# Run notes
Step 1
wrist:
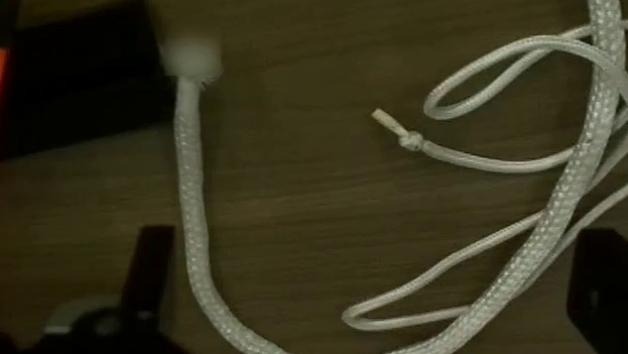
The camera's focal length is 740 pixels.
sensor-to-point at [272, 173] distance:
0.410 m
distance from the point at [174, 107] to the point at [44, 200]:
0.100 m
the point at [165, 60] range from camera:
0.378 m
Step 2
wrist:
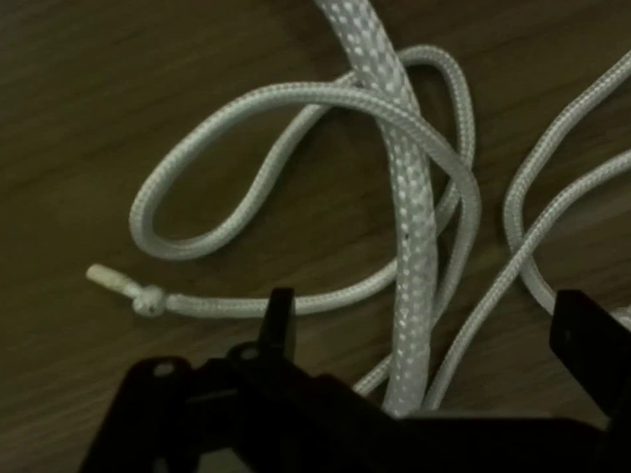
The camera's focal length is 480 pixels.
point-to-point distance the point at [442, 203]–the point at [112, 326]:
0.130 m
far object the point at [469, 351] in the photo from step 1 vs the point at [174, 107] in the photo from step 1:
the point at [469, 351] in the photo from step 1
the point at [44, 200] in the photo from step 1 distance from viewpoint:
0.411 m
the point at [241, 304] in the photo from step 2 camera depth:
0.177 m
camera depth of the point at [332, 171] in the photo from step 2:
0.173 m
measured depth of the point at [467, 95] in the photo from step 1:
0.394 m
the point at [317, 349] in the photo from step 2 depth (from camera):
0.192 m
